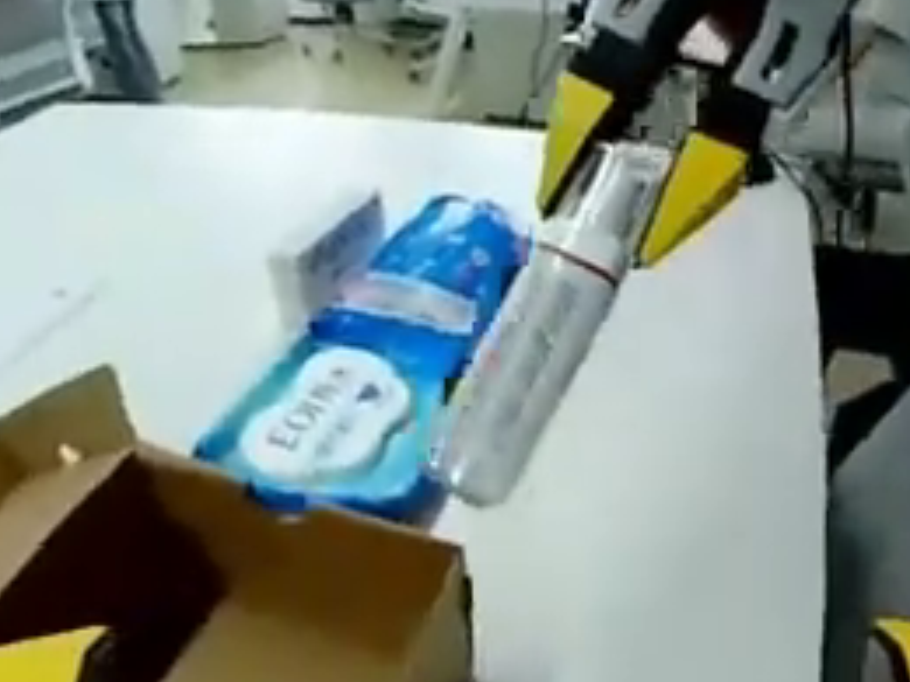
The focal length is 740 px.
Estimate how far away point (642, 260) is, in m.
0.233
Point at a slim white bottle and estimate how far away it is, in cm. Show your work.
Location: (554, 313)
Edge pixels: (456, 496), (638, 149)
Span in pixels = √((638 - 456)² + (496 - 149)²) = 392 px
Physical span ≈ 12.5 cm
Distance from the camera = focal length · physical span / span in pixels = 740 · 12.5 / 392 = 23.6 cm
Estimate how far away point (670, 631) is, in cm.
31.8
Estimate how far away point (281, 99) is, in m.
3.606
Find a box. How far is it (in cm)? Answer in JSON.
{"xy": [313, 673], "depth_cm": 29.3}
